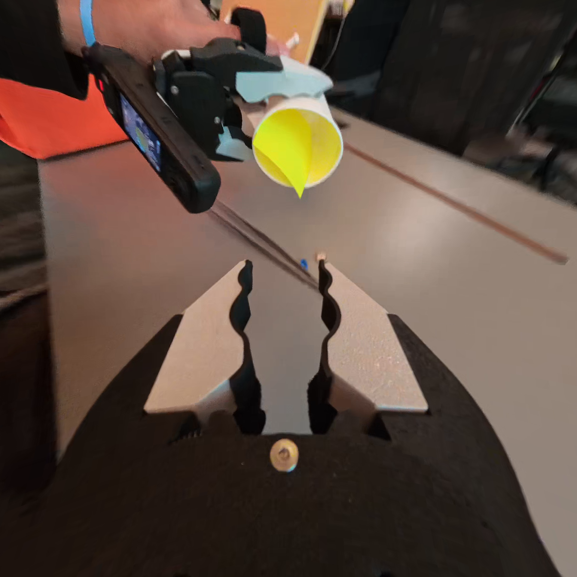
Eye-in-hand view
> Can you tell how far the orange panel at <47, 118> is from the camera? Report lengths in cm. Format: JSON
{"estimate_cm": 45.2}
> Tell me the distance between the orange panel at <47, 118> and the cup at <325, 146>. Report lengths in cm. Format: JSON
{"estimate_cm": 54.8}
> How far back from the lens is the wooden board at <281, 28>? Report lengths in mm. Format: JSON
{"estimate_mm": 436}
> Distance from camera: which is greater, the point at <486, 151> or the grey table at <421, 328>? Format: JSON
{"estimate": "point at <486, 151>"}
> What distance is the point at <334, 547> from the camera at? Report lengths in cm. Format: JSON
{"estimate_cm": 3.9}
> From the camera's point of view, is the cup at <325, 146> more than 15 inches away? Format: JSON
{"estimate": false}
